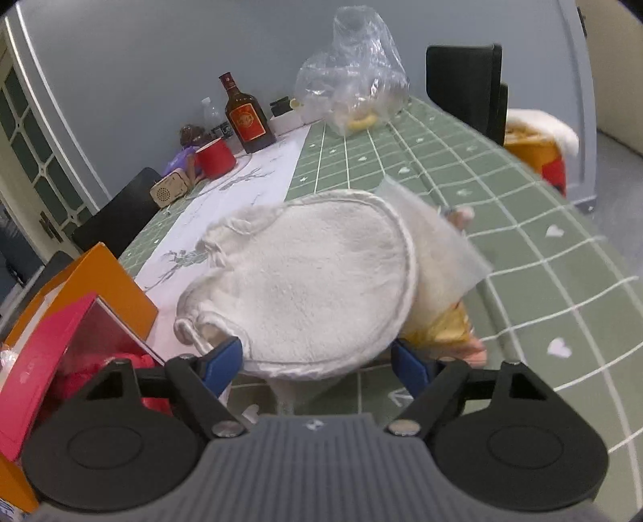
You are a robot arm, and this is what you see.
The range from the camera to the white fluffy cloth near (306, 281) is 142 mm.
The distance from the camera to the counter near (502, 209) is 223 mm.
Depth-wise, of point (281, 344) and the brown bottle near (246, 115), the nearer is point (281, 344).
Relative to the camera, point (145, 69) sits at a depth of 748 mm.
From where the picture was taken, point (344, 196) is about 164 mm away.
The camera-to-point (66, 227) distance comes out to 1343 mm.
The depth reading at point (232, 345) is 116 mm.
